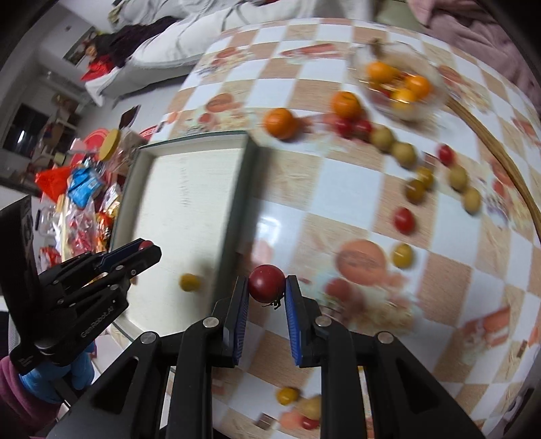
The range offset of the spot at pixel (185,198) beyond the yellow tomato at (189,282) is 1.6 inches.
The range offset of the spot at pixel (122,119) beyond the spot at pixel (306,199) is 51.5 inches.
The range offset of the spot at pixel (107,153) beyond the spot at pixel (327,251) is 9.2 inches.
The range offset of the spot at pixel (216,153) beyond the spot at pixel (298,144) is 1.3 inches.
